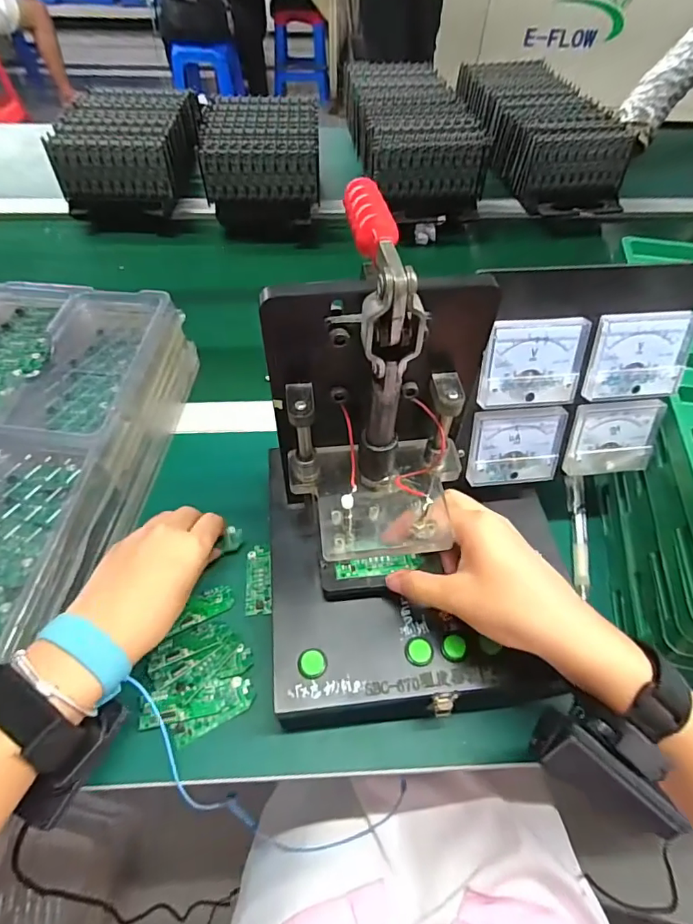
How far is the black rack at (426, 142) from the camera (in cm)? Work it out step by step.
Edges: (415, 64), (415, 222)
True span ≈ 26.1 cm
Apparent span = 222 − 64 = 158 px
Focal length ≈ 490 px
Depth = focal length × true span / apparent span = 490 × 26.1 / 158 = 80.9 cm
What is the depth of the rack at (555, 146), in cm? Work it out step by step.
Edges: (460, 67), (621, 210)
True span ≈ 36.8 cm
Apparent span = √((621 − 460)² + (210 − 67)²) = 215 px
Depth = focal length × true span / apparent span = 490 × 36.8 / 215 = 83.9 cm
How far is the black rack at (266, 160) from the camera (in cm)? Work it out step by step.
Edges: (259, 98), (259, 238)
True span ≈ 21.7 cm
Apparent span = 238 − 98 = 140 px
Depth = focal length × true span / apparent span = 490 × 21.7 / 140 = 76.0 cm
